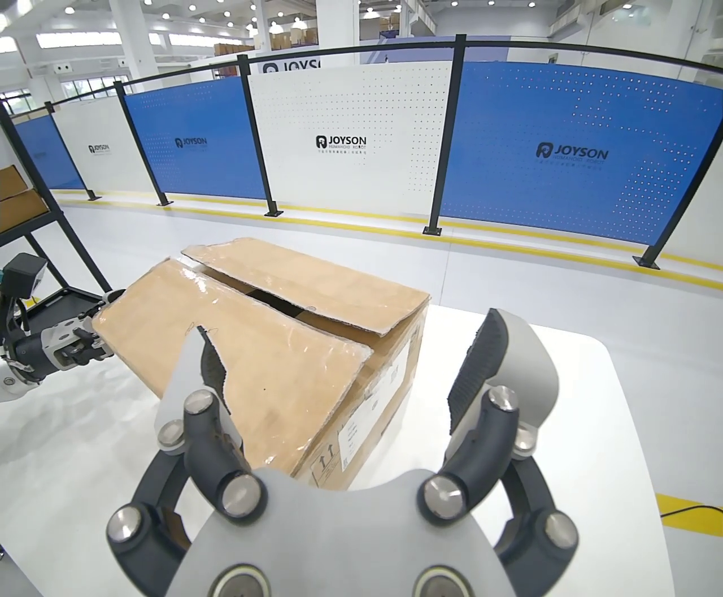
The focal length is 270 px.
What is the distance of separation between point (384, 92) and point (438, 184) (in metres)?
0.72

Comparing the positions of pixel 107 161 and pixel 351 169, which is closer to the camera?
pixel 351 169

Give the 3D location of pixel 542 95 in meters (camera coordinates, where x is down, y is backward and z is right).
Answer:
(-1.196, -1.498, 1.104)

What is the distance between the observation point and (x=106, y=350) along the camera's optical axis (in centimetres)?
32.2

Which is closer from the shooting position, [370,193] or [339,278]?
[339,278]

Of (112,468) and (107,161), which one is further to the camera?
(107,161)

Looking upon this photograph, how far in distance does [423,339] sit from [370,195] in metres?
1.98

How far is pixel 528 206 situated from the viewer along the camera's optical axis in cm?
189.9

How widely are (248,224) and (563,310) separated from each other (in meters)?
2.38

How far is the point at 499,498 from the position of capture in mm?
298

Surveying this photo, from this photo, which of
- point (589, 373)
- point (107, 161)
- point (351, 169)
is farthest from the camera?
point (107, 161)

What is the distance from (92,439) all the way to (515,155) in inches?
89.76

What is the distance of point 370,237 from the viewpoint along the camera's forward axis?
215.3 cm

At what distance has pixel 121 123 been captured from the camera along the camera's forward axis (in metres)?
2.49

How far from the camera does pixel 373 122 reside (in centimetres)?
189.7

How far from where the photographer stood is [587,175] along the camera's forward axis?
1650 millimetres

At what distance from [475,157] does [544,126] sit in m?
0.42

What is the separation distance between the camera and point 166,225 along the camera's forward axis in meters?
2.44

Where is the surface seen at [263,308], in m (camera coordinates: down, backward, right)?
(0.011, -0.277, -0.092)

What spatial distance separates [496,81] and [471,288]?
49.55 inches

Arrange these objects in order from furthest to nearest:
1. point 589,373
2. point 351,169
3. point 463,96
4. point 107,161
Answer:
point 107,161, point 351,169, point 463,96, point 589,373

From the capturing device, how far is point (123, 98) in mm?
2285

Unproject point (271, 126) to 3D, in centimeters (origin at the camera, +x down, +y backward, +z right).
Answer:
(-134.9, -210.0, -65.5)
